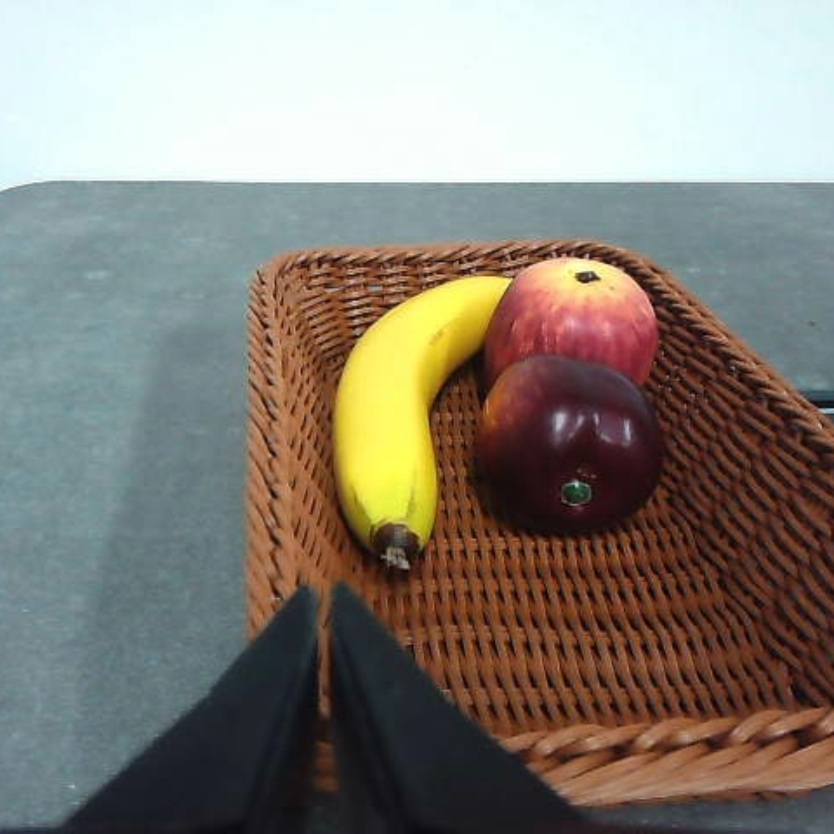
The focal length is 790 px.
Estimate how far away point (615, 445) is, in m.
0.271
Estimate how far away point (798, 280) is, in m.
0.522
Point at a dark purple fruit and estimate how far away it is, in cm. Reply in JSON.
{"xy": [569, 445], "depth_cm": 27.0}
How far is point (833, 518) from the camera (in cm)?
24.5
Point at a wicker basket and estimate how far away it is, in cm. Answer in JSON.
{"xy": [728, 522], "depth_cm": 28.3}
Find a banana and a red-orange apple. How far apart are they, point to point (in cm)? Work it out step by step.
Banana: at (390, 417), depth ≈ 29.3 cm
Red-orange apple: at (574, 315), depth ≈ 31.6 cm
Offset in the image plane ≈ 8.6 cm
Depth offset = 31.6 - 29.3 = 2.3 cm
Straight-line distance = √(offset in the image plane² + depth offset²) = √(8.6² + 2.3²) = 8.9 cm
